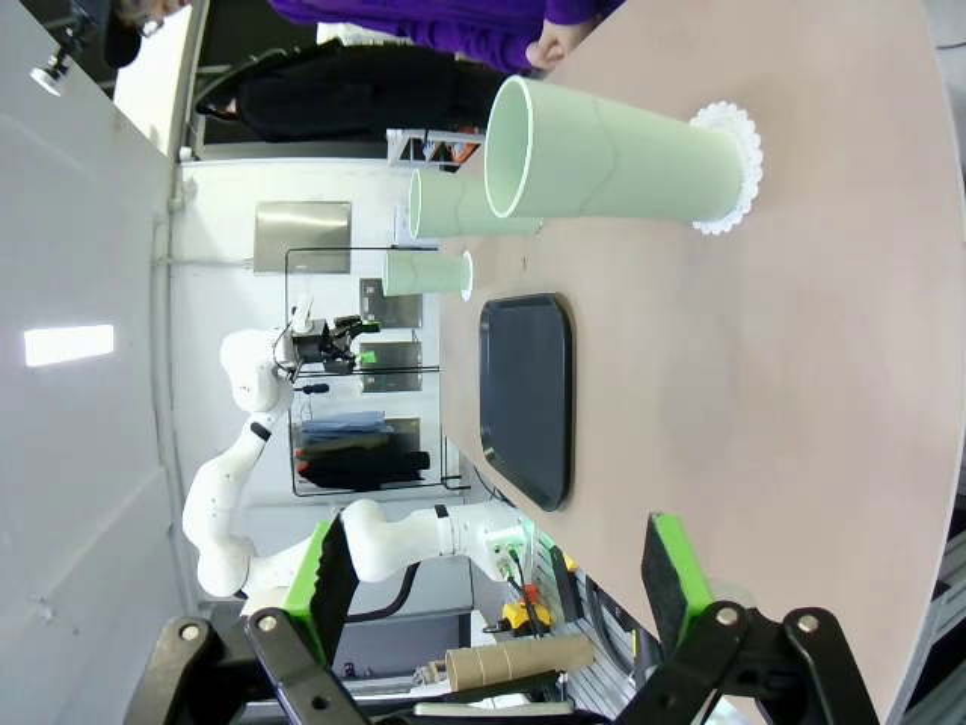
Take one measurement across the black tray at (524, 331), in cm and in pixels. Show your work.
Actual size ≈ 26.2 cm
Opposite edges: (526, 296), (526, 494)
Apparent size = 494 − 296 = 198 px
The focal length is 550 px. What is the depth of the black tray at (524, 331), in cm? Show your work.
Depth = focal length × actual size / apparent size = 550 × 26.2 / 198 = 72.8 cm
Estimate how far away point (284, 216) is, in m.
4.176
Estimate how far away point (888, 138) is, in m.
0.209
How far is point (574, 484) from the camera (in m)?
0.608
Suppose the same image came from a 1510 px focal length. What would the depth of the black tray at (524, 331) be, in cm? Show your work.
Depth = focal length × actual size / apparent size = 1510 × 26.2 / 198 = 199.8 cm
